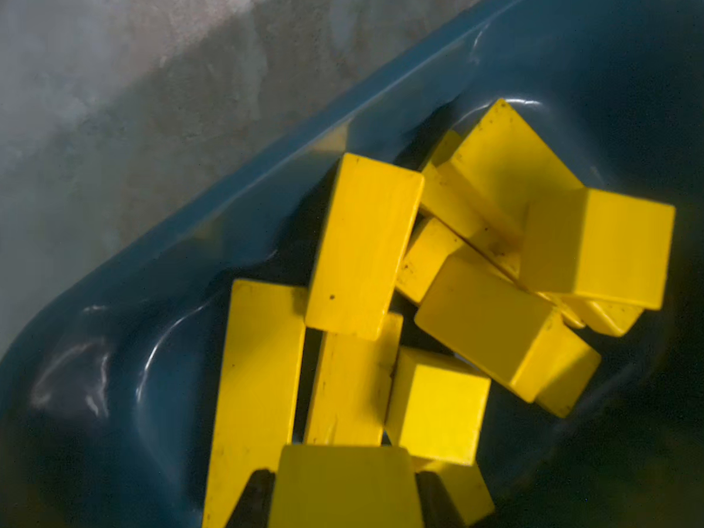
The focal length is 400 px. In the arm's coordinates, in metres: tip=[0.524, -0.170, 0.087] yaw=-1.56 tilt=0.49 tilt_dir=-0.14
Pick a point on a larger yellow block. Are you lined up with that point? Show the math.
Larger yellow block: at (598, 252)
Where the gripper would land: (328, 402)
Error right in the image ≈ 0.081 m
Error up in the image ≈ 0.052 m
Image right, in the arm's axes = (cos(yaw), sin(yaw)) = (cos(-1.56), sin(-1.56)) = (0.011, -1.000)
Image up, in the arm's axes = (-sin(yaw), cos(yaw)) = (1.000, 0.011)
Move = error right × image right + error up × image up = 0.081 × (0.011, -1.000) + 0.052 × (1.000, 0.011) = (0.053, -0.080) m
Goal = tip + move = (0.524, -0.170) + (0.053, -0.080) = (0.577, -0.250) m
Distance to move = √(0.053² + (-0.080)²) = 0.096 m
Lined up (within 0.02 m)? 0.096 ≥ 0.02, so no
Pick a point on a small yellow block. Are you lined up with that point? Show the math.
Small yellow block: at (355, 362)
Where the gripper would land: (328, 402)
Error right in the image ≈ 0.010 m
Error up in the image ≈ 0.014 m
Image right, in the arm's axes = (cos(yaw), sin(yaw)) = (cos(-1.56), sin(-1.56)) = (0.011, -1.000)
Image up, in the arm's axes = (-sin(yaw), cos(yaw)) = (1.000, 0.011)
Move = error right × image right + error up × image up = 0.010 × (0.011, -1.000) + 0.014 × (1.000, 0.011) = (0.014, -0.010) m
Goal = tip + move = (0.524, -0.170) + (0.014, -0.010) = (0.538, -0.180) m
Distance to move = √(0.014² + (-0.010)²) = 0.017 m
Lined up (within 0.02 m)? 0.017 < 0.02, so yes
